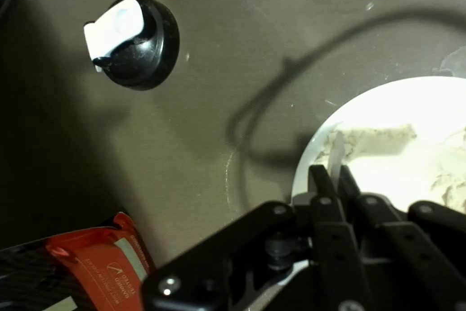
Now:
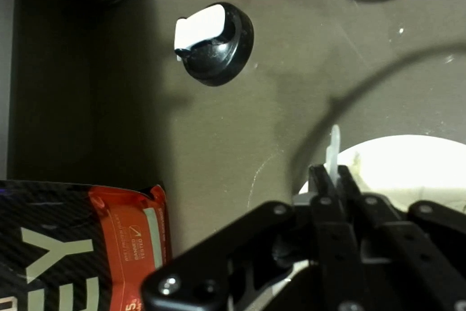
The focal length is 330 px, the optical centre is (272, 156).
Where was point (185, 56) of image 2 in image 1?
[106, 64]
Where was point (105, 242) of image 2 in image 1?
[87, 293]
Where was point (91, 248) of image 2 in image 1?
[73, 306]
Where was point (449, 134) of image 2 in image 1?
[406, 74]
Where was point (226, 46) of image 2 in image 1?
[150, 42]
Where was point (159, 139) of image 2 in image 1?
[104, 163]
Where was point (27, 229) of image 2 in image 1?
out of view
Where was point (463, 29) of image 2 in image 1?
out of view
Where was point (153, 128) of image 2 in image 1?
[92, 154]
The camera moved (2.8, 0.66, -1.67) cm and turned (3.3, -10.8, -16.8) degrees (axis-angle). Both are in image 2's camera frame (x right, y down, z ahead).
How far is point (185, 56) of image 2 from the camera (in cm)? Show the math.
In image 1: (106, 64)
Lens distortion: small
With the camera's turn undone = (106, 64) rotated by (-3.3, 10.8, 16.8) degrees = (207, 57)
Disparity in x = 207 − 185 = 22 px
Pixels from centre = 207 − 272 = -65 px
Depth = (focal length × move right − pixels from centre × move ahead) / disparity = (330 × 2.8 − (-65) × (-1.67)) / 22 = (924 − 108.55) / 22 = 815.45 / 22 = 37.1 cm
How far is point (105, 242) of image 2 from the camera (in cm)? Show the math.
In image 1: (87, 293)
Lens distortion: small
With the camera's turn undone = (87, 293) rotated by (-3.3, 10.8, 16.8) degrees = (127, 255)
Disparity in x = 127 − 105 = 22 px
Pixels from centre = 127 − 272 = -145 px
Depth = (focal length × move right − pixels from centre × move ahead) / disparity = (330 × 2.8 − (-145) × (-1.67)) / 22 = (924 − 242.15) / 22 = 681.85 / 22 = 31.0 cm
